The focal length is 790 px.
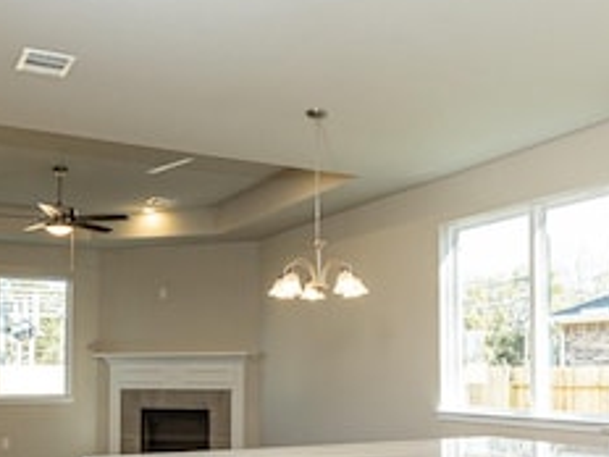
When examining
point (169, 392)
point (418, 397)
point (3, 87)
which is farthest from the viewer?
point (169, 392)

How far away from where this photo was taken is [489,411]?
18.1ft

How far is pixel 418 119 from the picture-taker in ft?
15.9

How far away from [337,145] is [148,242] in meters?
4.26

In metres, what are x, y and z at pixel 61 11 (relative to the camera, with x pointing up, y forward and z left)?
(0.86, 3.38, 1.00)

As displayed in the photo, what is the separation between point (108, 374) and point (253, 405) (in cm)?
172

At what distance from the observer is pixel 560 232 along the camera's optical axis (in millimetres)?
5290

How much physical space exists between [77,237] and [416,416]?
14.9 ft

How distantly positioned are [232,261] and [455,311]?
11.9 ft

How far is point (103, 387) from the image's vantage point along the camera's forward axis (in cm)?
891

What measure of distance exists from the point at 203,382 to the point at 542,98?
215 inches

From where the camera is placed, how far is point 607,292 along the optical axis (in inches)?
192

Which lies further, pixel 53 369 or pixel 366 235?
pixel 53 369

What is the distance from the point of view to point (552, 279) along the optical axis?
527cm

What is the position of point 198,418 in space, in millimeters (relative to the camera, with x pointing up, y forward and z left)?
(-2192, 8767, 1226)

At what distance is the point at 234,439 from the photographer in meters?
8.59

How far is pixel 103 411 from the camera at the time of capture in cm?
885

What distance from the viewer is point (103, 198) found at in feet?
26.1

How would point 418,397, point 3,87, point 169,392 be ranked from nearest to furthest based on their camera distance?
point 3,87
point 418,397
point 169,392

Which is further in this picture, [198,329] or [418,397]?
[198,329]

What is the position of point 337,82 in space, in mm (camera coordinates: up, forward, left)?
(720, 4240, -160)

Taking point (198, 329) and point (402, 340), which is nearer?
point (402, 340)

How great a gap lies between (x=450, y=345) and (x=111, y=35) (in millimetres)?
3585
